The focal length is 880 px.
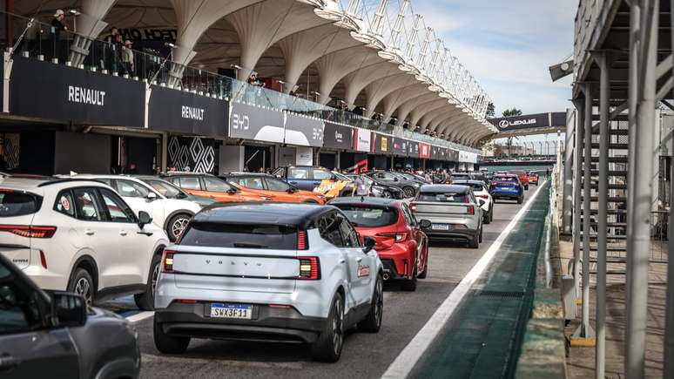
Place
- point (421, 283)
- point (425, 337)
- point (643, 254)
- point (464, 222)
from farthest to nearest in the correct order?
1. point (464, 222)
2. point (421, 283)
3. point (425, 337)
4. point (643, 254)

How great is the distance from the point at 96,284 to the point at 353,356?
3.03 metres

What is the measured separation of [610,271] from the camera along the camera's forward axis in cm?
1406

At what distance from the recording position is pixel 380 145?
2817 inches

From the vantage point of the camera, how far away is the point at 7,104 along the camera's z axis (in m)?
21.2

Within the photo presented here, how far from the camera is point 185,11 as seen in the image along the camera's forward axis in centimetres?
3947

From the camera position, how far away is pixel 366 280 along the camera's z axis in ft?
32.1

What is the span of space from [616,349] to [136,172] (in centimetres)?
2812

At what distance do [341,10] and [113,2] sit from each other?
16.8 meters

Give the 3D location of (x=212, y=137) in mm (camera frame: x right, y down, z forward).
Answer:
(-5241, -2191, 36781)

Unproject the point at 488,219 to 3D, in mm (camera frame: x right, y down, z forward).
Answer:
(5454, 1100, 31656)

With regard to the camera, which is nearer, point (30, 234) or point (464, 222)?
point (30, 234)

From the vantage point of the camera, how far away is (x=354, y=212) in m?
14.4

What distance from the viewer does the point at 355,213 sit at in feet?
47.1

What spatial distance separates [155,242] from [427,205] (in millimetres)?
11467

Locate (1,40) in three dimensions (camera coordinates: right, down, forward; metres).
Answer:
(-7.92, -3.52, 20.70)

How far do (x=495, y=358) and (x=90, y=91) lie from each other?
19.5 meters

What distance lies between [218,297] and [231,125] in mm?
29083

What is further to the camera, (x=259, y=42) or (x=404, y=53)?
(x=404, y=53)

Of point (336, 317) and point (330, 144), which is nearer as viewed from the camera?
point (336, 317)

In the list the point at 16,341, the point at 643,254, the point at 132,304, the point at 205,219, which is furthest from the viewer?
the point at 132,304

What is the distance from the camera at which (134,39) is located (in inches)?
2274

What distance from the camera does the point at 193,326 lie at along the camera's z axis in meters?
8.07
